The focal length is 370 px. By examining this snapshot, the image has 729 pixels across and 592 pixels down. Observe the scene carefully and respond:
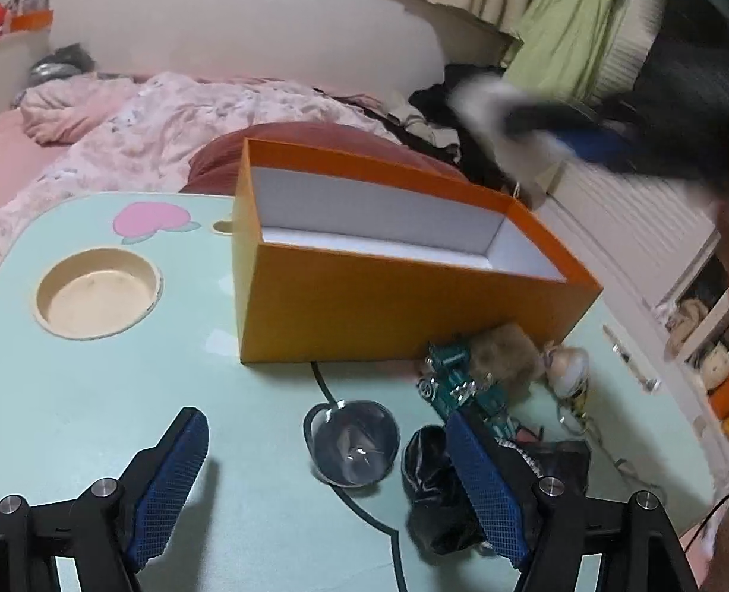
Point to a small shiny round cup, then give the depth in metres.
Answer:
(352,442), 0.138 metres

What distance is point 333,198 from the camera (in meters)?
0.261

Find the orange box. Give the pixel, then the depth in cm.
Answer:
(387, 309), 16.8 cm

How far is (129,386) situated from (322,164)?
0.184 metres

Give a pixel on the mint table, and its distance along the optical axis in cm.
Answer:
(60, 415), 10.8 cm

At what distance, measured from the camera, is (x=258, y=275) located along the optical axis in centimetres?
13.3

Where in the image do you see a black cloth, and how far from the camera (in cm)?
(438, 505), 12.4 cm

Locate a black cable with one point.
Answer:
(387, 528)

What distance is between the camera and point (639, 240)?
0.835 meters

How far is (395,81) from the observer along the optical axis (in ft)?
4.437

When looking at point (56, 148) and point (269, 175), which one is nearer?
point (269, 175)

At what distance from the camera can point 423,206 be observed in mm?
296

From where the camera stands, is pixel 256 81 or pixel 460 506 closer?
pixel 460 506

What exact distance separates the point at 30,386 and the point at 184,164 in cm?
54.1

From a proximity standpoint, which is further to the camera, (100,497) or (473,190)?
(473,190)

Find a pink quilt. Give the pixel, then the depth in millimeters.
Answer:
(161, 119), 591 millimeters

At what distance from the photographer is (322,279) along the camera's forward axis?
0.144 metres

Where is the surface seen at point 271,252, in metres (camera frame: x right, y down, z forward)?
(-0.033, -0.016, 0.128)

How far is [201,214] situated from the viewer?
0.823 ft

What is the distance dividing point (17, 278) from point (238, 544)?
19.7 cm

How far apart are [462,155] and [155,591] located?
141.7 centimetres

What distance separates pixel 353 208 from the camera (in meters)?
0.273

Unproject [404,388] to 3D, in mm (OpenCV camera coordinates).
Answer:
(21, 48, 187)
